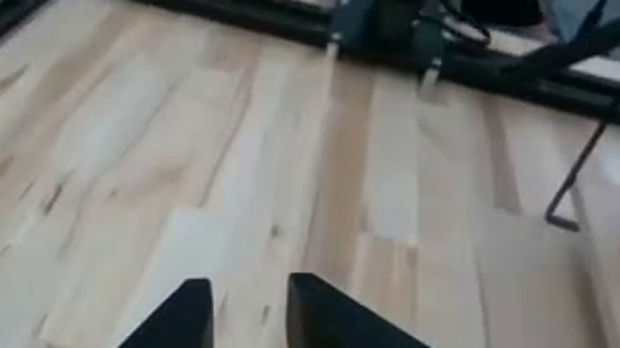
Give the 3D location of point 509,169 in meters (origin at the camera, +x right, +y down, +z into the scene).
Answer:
(0.174, -0.003, 0.633)

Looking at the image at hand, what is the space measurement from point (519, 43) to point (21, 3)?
0.612 metres

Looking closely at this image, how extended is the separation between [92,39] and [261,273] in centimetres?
34.1

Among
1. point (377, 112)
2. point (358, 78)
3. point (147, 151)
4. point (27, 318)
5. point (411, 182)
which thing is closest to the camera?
point (27, 318)

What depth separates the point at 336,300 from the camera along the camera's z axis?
9.6 centimetres

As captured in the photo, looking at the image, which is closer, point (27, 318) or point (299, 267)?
point (27, 318)

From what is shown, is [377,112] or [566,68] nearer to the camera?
[377,112]

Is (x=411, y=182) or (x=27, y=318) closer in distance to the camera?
(x=27, y=318)

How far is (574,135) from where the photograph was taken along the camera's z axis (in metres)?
0.722

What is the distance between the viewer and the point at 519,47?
0.888m

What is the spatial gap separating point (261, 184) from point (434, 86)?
0.966ft

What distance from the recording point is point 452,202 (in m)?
0.569

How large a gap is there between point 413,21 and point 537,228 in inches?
10.82

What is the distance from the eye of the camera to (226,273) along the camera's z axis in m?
0.431

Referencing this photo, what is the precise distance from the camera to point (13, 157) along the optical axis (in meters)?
0.464

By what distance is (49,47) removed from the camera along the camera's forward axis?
0.609m

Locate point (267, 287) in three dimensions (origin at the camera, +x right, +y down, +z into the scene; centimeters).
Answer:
(-2.9, 7.4, 43.1)

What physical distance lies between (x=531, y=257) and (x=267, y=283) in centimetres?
21.8

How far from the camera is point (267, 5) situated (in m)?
0.782

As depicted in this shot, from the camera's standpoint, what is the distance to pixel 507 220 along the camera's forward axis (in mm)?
567

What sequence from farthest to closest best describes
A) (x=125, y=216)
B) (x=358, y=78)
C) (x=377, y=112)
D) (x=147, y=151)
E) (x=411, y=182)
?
(x=358, y=78), (x=377, y=112), (x=411, y=182), (x=147, y=151), (x=125, y=216)

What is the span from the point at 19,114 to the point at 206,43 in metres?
0.243

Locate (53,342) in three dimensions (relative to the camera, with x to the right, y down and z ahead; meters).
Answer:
(-0.142, 0.095, 0.347)
